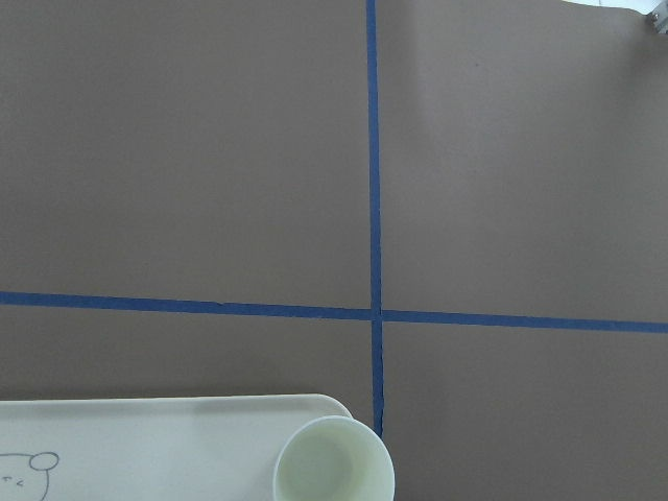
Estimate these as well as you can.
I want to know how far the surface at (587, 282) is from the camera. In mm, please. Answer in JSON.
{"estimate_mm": 475}
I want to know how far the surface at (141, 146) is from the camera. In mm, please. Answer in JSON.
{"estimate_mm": 431}
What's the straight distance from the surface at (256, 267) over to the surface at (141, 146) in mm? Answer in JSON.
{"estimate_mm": 150}
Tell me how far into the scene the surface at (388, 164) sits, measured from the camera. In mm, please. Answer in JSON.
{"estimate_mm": 474}
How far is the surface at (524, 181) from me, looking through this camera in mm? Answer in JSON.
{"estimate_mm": 498}
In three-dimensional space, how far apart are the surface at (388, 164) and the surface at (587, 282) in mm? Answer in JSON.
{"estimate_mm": 226}
